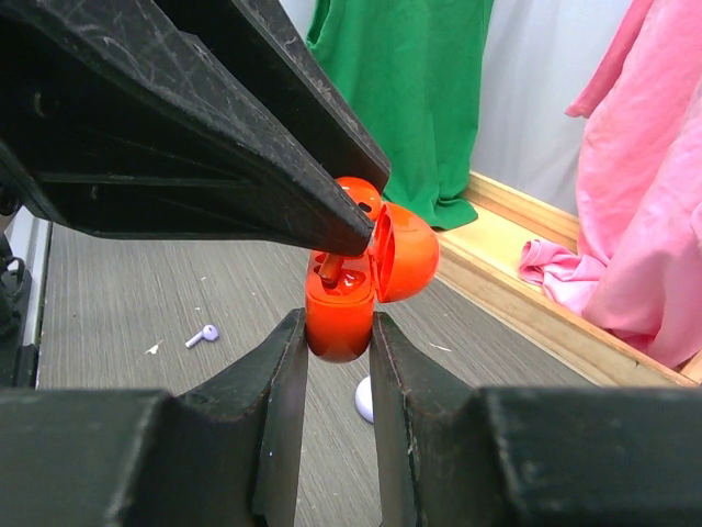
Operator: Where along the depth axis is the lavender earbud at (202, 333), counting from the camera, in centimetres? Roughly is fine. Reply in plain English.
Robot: From the lens, the lavender earbud at (202, 333) is about 44 centimetres away.
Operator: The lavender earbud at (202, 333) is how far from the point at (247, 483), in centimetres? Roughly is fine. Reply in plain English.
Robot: In the real scene, the point at (247, 483) and the lavender earbud at (202, 333) are separated by 40 centimetres, point to point.
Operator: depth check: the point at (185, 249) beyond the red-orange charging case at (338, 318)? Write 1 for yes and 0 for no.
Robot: 1
